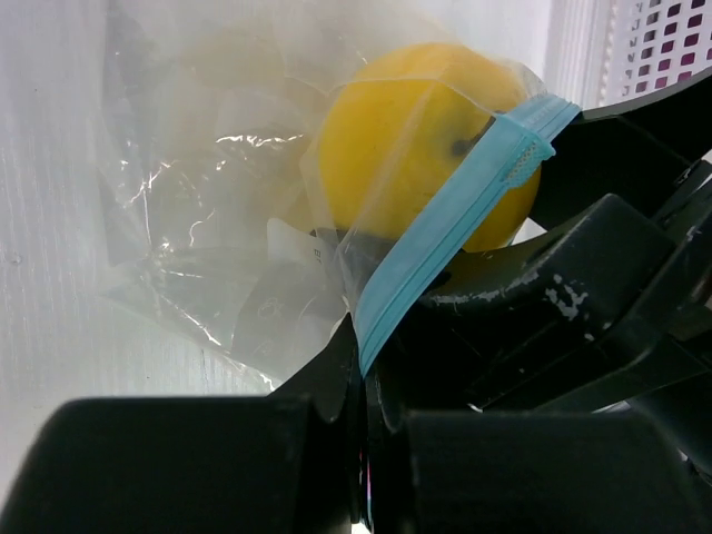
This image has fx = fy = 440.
Operator: Measure the straight-line distance from the spot at <490, 83> to the spot at <59, 49>.
a) 12.7 centimeters b) 5.8 centimeters
Robot: a)
Operator: From the camera, how far is the spot at <490, 83>?
a) 13.1 centimeters b) 8.2 centimeters
Robot: a)
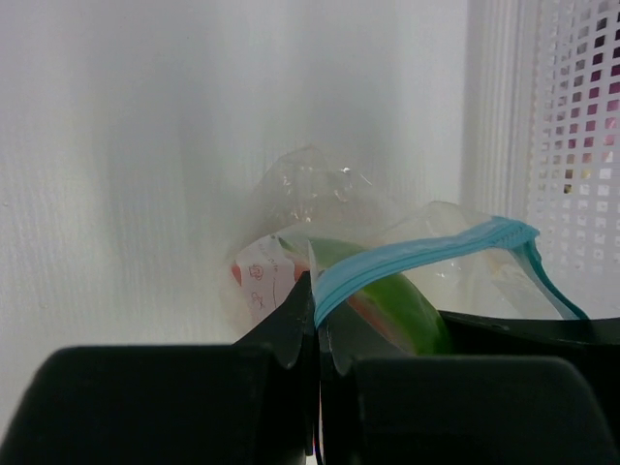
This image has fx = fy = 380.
Operator: Measure the straight-line distance from the spot at <99, 19> to the spot at <280, 295>.
a) 30.3 centimeters b) 57.9 centimeters c) 15.9 centimeters
Robot: c)
Operator: From the camera, how far is the spot at <401, 177>?
a) 105.7 centimeters b) 66.4 centimeters c) 26.2 centimeters d) 41.7 centimeters
Robot: c)
